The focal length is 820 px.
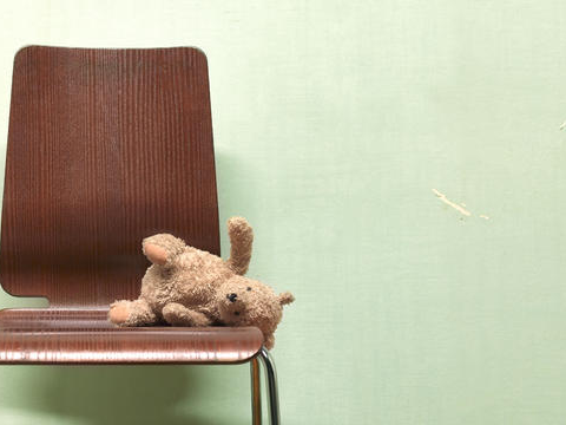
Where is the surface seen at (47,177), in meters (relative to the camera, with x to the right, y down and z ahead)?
(-0.33, -0.05, 1.13)

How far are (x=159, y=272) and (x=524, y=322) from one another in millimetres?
630

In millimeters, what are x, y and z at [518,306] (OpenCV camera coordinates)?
(383, 153, 1342)

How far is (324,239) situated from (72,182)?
0.41 metres

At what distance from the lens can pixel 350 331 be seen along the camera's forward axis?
4.32 ft

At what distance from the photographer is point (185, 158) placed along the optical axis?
115 cm

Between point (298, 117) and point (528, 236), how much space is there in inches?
16.7

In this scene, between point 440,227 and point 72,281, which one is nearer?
point 72,281

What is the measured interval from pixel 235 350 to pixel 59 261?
42 cm

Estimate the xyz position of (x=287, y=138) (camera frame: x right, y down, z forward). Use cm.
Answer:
(1, -12, 132)

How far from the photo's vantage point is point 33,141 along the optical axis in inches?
44.6

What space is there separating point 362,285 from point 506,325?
0.81 ft

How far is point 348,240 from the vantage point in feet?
4.32

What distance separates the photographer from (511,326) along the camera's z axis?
1.34 m

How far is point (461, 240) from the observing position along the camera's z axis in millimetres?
1336

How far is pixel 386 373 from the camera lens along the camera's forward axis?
4.33ft

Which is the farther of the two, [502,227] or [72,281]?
[502,227]

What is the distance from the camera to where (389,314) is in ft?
4.33

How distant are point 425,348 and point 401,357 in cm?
4

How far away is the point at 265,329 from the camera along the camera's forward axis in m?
1.00
